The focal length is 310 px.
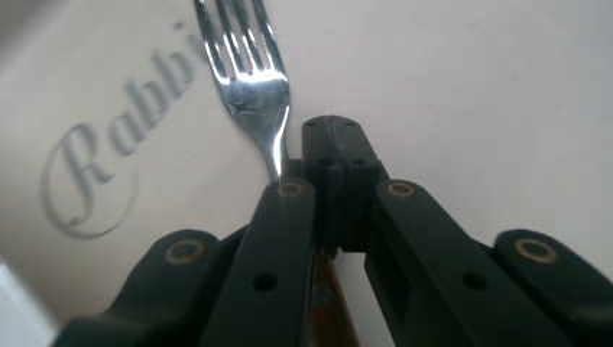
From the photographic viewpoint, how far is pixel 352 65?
11.6cm

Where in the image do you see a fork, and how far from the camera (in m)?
(249, 80), 0.112 m

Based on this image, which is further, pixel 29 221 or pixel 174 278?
pixel 29 221

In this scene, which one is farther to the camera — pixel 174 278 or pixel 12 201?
pixel 12 201

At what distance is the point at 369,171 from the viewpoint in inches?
3.18

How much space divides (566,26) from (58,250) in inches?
8.04

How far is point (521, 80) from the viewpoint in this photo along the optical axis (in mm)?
122

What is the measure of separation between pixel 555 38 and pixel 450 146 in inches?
2.53

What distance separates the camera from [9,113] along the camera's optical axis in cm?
10.3

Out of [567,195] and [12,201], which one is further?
[567,195]

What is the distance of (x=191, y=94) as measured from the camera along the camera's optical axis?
11.0 cm

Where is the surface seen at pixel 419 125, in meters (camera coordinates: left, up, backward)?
(-0.042, 0.018, -0.117)

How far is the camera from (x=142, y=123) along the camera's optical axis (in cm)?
10.7

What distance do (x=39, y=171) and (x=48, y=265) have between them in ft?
0.100

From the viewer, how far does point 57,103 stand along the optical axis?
4.11 inches

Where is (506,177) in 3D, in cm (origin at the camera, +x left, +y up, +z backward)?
(-7.6, -0.1, -11.8)

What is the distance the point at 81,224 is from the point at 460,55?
14.8 centimetres

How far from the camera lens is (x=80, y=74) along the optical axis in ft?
0.348
